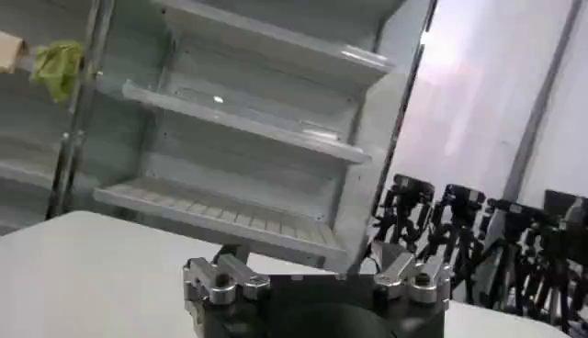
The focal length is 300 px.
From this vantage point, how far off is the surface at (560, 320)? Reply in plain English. The surface at (560, 320) is at a depth of 4.3 feet.
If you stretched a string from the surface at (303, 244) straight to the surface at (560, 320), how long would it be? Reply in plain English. The 3D distance between the surface at (303, 244) and the surface at (560, 320) comes to 4.0 feet.
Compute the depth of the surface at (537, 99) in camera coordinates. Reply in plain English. The surface at (537, 99) sits 5.8 feet from the camera.
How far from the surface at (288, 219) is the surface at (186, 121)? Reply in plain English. The direct distance between the surface at (186, 121) and the surface at (288, 219) works out to 2.1 feet.
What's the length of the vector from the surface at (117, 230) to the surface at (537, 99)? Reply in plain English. A string stretched from the surface at (117, 230) to the surface at (537, 99) would measure 7.2 feet.
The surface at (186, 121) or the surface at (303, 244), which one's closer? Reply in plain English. Comparing how far the surface at (303, 244) and the surface at (186, 121) are from the camera, the nearer is the surface at (303, 244).
